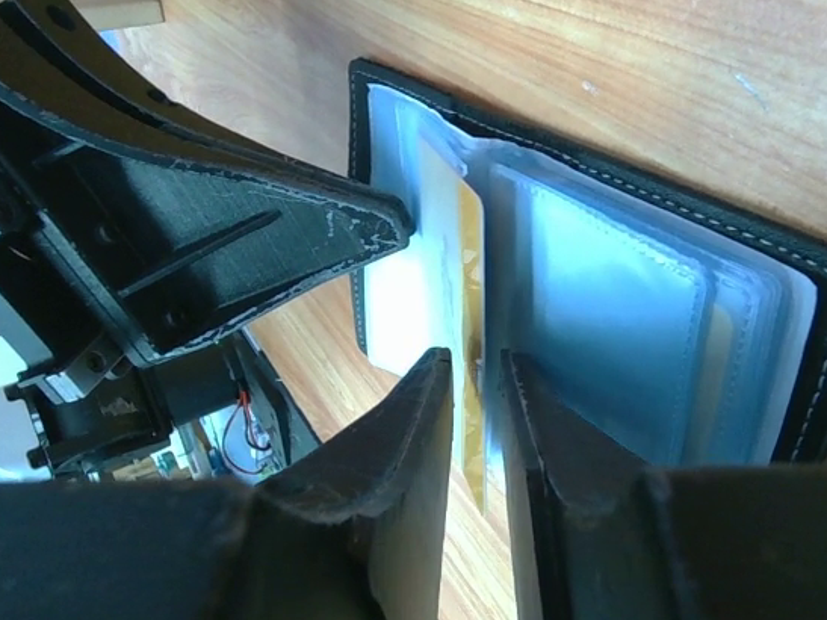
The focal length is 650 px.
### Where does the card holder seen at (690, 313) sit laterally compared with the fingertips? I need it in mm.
Right 39 millimeters.

